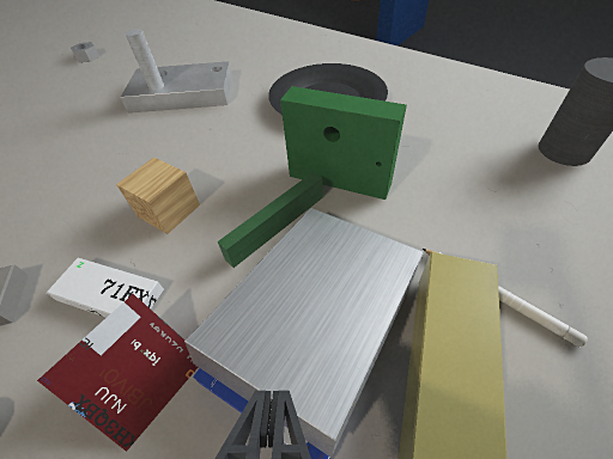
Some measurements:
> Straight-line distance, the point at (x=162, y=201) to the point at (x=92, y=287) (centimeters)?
8.1 cm
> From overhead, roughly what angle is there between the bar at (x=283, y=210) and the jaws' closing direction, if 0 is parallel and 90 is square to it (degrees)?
45°
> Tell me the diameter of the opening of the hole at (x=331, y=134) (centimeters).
1.5 cm
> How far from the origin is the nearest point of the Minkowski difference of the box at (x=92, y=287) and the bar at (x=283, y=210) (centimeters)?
5.0 cm
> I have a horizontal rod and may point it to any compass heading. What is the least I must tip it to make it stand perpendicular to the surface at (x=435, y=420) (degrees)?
90°
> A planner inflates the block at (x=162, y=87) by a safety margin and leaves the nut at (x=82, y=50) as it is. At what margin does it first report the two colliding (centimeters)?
13.6 cm
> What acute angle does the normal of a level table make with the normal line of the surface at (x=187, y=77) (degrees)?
0°
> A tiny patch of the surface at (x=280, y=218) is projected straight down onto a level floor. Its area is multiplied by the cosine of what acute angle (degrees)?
89°
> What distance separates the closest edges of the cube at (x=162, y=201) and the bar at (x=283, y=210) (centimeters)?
6.3 cm
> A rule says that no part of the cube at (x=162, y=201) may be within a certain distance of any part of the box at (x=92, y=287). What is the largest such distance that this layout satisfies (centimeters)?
4.8 cm
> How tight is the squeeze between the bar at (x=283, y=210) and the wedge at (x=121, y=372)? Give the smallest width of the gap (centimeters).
6.3 cm
